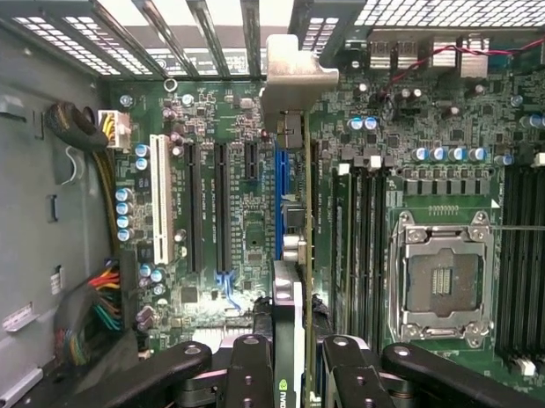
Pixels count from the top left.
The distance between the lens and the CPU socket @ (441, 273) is 248mm.
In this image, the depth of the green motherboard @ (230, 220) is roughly 243mm.
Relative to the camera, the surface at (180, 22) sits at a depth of 150mm.
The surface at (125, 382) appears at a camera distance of 82mm.
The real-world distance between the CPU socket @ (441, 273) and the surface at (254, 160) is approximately 157mm.
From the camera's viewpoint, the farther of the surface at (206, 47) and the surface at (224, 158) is the surface at (224, 158).
